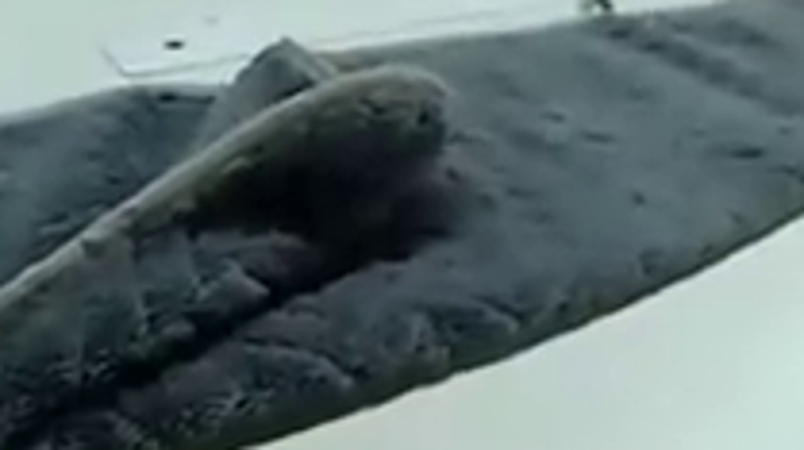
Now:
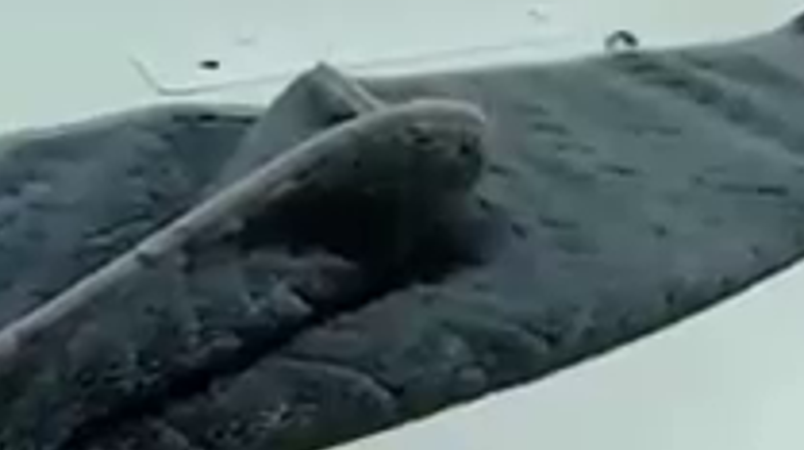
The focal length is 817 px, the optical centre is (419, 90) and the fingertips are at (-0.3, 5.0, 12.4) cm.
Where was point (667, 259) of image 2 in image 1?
[644, 228]
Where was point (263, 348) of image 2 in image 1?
[216, 333]
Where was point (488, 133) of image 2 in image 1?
[452, 102]
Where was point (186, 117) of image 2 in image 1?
[146, 98]
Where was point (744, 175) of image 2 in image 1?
[724, 138]
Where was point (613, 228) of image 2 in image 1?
[587, 197]
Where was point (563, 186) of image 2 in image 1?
[534, 155]
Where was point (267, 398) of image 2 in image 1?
[222, 385]
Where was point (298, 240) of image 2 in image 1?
[252, 220]
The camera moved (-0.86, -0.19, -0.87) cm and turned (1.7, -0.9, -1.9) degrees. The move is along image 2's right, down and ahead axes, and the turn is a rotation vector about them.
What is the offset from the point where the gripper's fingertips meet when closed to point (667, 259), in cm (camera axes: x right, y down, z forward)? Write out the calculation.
In image 1: (644, 228)
Lens distortion: too large to triangulate
Estimated depth ≈ 26.0 cm
Right of the camera ≈ 8.3 cm
Down from the camera ≈ 5.7 cm
From the fingertips = (right, down, depth) - fingertips = (8.3, 5.7, 26.0) - (-0.3, 5.0, 12.4) = (8.6, 0.7, 13.6) cm
Between the fingers? no
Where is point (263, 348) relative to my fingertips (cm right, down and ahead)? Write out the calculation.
In image 1: (216, 333)
Lens distortion: too large to triangulate
Estimated depth ≈ 18.9 cm
Right of the camera ≈ -3.8 cm
Down from the camera ≈ 6.3 cm
From the fingertips = (right, down, depth) - fingertips = (-3.8, 6.3, 18.9) - (-0.3, 5.0, 12.4) = (-3.5, 1.3, 6.5) cm
Between the fingers? no
